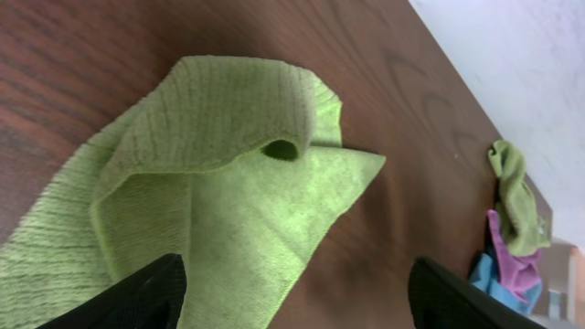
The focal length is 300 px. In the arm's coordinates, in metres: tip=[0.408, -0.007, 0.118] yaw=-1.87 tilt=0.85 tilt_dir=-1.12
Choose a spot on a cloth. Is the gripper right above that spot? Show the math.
Cloth: at (229, 210)
Going straight down, the gripper lands at: (172, 229)
Gap right in the image ≈ 0.045 m
Gap up in the image ≈ 0.010 m
Image right, in the arm's axes = (cos(yaw), sin(yaw)) = (cos(-1.87), sin(-1.87)) = (-0.295, -0.956)
Image up, in the arm's axes = (-sin(yaw), cos(yaw)) = (0.956, -0.295)
Move = gap right * image right + gap up * image up = 0.045 * (-0.295, -0.956) + 0.010 * (0.956, -0.295) = (-0.004, -0.046) m
Goal = tip + move = (0.408, -0.007) + (-0.004, -0.046) = (0.404, -0.053) m
Distance to move = sqrt((-0.004)^2 + (-0.046)^2) = 0.046 m
Lined up (within 0.02 m)? 0.046 >= 0.02, so no
